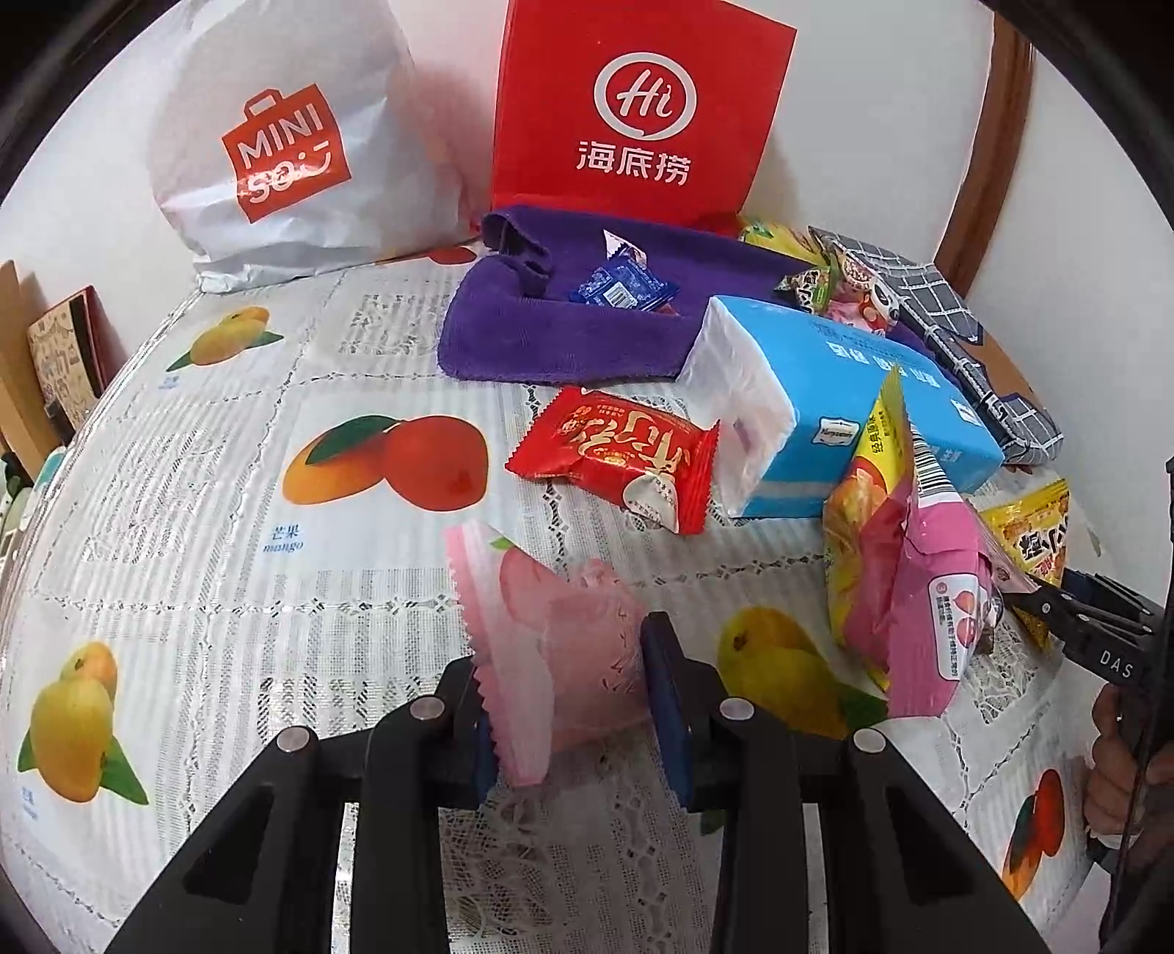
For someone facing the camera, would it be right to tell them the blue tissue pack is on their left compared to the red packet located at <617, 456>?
yes

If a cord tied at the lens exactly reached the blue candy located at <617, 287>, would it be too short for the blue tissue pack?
no

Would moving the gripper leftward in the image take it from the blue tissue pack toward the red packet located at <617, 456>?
yes

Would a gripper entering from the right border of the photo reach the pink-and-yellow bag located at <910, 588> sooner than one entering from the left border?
yes

